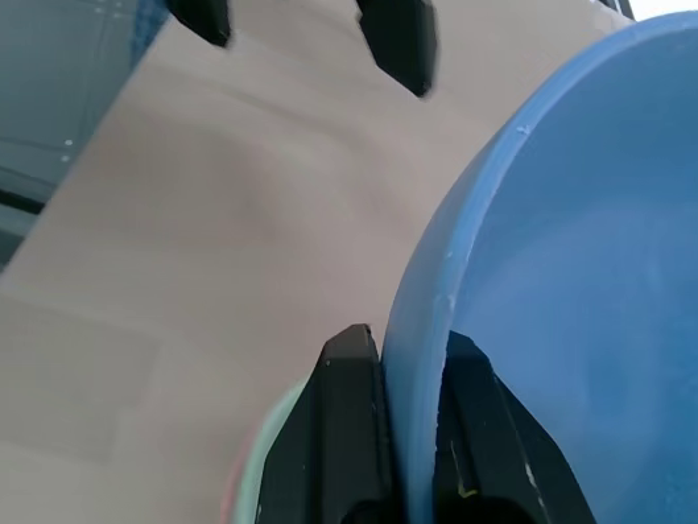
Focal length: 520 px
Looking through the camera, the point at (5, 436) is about 7.8in away.
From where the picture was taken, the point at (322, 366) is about 2.8in away.
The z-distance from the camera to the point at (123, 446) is 8.3in.
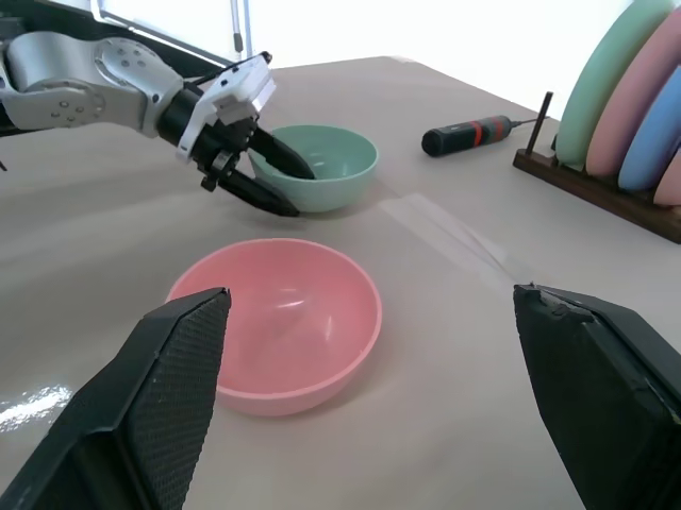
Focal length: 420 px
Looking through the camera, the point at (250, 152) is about 15.6in away.
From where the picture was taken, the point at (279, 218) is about 16.1in away.
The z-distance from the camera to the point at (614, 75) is 15.9in.
